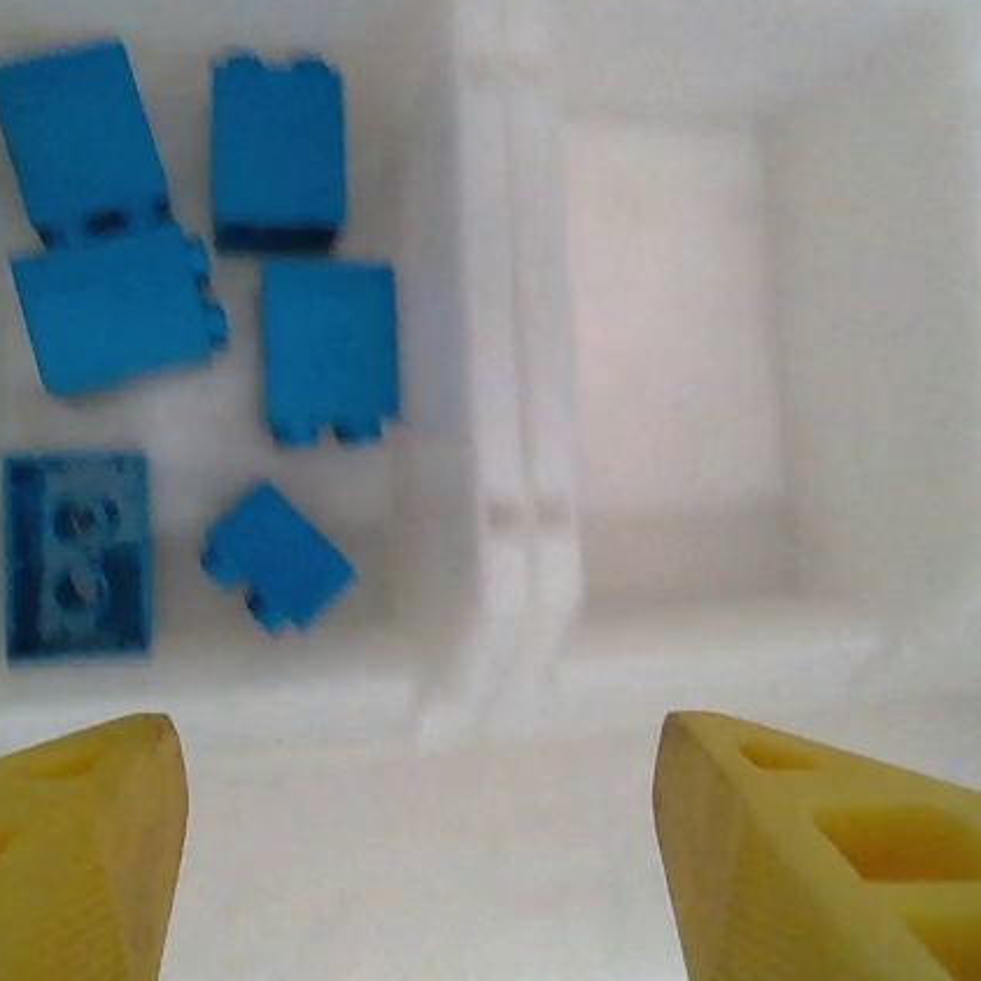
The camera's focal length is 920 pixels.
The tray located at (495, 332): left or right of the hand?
Right.
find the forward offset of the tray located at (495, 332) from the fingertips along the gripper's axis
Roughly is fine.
Roughly 0.10 m.
